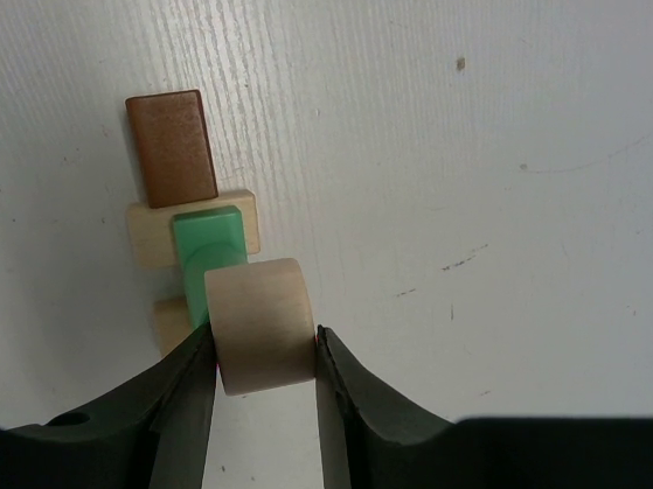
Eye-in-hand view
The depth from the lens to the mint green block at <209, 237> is 20.3 centimetres.
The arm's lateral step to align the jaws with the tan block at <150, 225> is 5.6 centimetres left.
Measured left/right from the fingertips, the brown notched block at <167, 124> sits 4.2 centimetres left.
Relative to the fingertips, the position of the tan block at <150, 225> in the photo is higher.
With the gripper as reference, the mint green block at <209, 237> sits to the left.
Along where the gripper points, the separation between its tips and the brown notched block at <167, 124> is 8.4 centimetres.
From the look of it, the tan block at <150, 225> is 20.7 centimetres from the camera.
